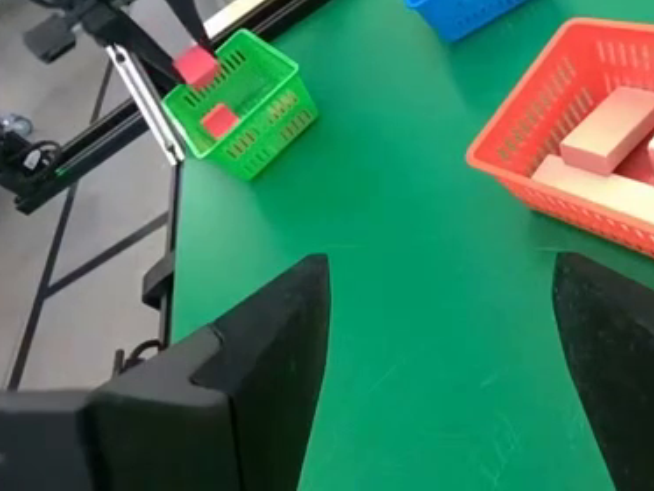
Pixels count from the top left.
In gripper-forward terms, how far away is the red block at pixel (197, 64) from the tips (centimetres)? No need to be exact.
about 39 centimetres
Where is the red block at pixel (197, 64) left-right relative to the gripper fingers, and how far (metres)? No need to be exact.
left: 0.17 metres
